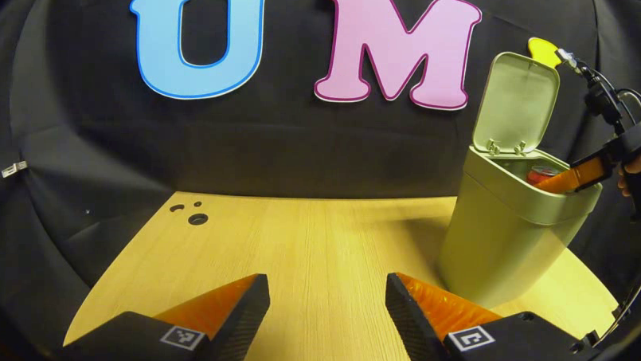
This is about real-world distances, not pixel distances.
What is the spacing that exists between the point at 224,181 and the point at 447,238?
54.9 centimetres

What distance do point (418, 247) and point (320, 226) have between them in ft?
0.772

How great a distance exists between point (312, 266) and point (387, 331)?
205mm

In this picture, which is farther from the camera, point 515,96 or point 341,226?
point 341,226

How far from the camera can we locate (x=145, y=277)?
1.270 feet

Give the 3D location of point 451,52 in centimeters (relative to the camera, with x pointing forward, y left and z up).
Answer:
(42.1, -27.6, 30.0)

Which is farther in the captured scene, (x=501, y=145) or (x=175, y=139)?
(x=175, y=139)

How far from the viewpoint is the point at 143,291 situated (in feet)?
1.165

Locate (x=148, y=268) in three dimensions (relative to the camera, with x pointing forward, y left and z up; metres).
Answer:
(0.411, 0.354, -0.213)

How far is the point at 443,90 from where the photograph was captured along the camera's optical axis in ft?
1.570

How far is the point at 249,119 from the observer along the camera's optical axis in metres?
0.524

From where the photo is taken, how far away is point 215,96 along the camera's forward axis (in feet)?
1.566

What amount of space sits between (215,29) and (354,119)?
0.363 metres

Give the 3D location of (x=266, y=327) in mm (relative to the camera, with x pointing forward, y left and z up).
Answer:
(336, 86, -266)

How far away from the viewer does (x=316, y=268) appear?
1.552 ft

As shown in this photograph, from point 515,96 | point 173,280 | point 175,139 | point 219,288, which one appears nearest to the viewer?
point 219,288

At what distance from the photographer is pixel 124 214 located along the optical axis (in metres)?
0.634

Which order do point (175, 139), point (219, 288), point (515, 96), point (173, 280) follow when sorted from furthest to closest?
point (175, 139) → point (173, 280) → point (515, 96) → point (219, 288)

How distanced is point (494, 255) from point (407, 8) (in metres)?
0.513

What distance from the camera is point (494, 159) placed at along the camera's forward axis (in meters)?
0.364

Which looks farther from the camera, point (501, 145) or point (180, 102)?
point (180, 102)

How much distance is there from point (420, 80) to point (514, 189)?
1.088 ft

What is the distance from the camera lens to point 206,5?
0.345 meters
